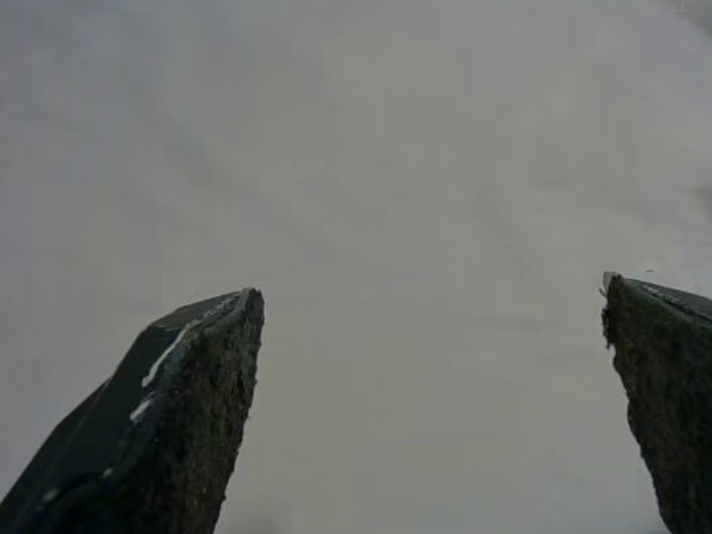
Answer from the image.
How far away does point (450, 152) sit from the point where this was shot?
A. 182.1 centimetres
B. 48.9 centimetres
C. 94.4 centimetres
B
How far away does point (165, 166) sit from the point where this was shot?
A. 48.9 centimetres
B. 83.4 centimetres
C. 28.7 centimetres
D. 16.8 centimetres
A
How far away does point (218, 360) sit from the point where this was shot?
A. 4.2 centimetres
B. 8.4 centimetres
B
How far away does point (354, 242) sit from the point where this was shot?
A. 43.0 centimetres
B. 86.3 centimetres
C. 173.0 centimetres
A
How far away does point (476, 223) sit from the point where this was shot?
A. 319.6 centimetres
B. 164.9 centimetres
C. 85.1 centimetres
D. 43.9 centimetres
D
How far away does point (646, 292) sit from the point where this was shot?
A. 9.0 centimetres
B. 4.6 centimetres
A
